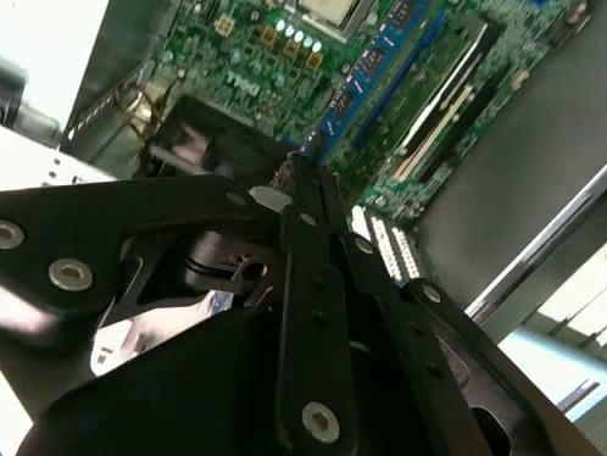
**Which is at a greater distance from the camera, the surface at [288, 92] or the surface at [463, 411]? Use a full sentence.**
Of the two, the surface at [288, 92] and the surface at [463, 411], the farther is the surface at [288, 92].

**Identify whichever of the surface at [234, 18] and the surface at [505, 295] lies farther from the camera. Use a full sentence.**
Comparing the surface at [234, 18] with the surface at [505, 295], the object at greater depth is the surface at [234, 18].

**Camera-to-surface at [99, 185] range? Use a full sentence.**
The camera is separated from the surface at [99, 185] by 9.5 centimetres.

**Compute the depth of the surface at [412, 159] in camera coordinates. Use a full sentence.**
By my estimate, the surface at [412, 159] is 37.5 centimetres from the camera.

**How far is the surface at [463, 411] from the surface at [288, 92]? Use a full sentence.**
The distance of the surface at [463, 411] from the surface at [288, 92] is about 31.2 centimetres.

